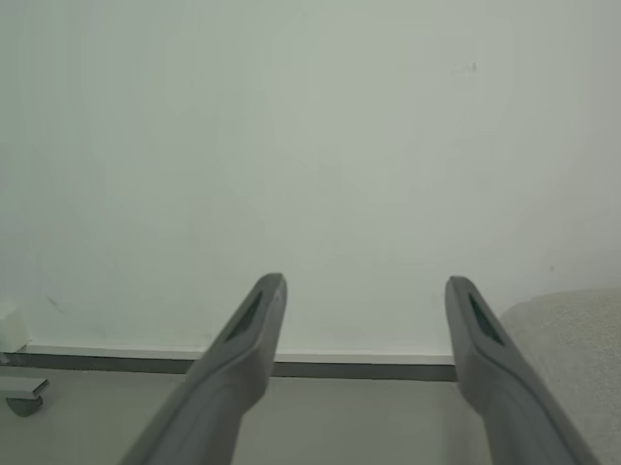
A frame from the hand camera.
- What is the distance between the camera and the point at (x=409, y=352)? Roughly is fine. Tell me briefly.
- Around 78 cm.
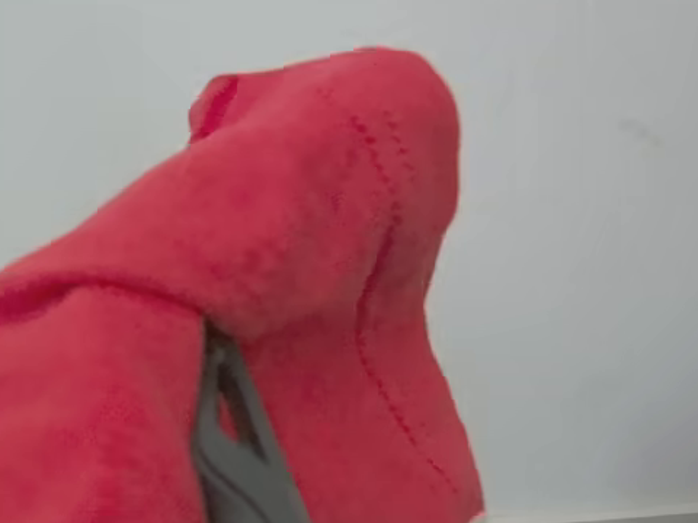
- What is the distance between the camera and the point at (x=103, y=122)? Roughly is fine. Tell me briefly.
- Around 64 cm.
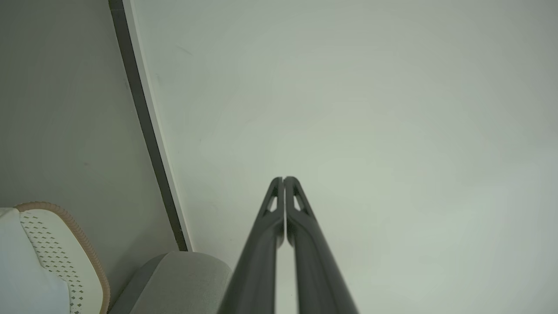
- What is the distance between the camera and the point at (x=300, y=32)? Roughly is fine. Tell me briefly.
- Around 57 cm.
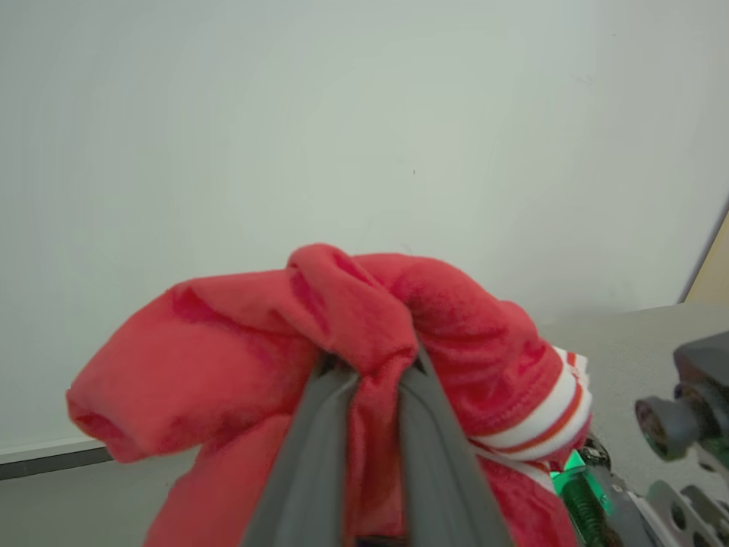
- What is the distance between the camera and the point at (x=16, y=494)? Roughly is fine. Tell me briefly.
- Around 60 cm.
